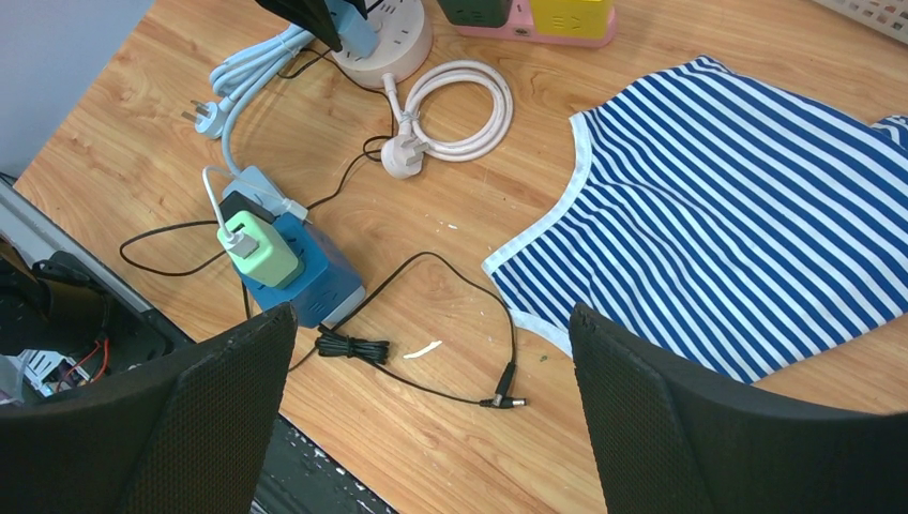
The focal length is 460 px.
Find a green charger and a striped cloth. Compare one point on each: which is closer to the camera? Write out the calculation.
Green charger: at (272, 267), depth ≈ 29.0 cm
Striped cloth: at (723, 229), depth ≈ 32.3 cm
Depths: 29.0 < 32.3
Answer: green charger
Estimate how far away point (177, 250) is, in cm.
46.6
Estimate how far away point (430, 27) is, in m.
0.453
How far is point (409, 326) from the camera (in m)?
0.382
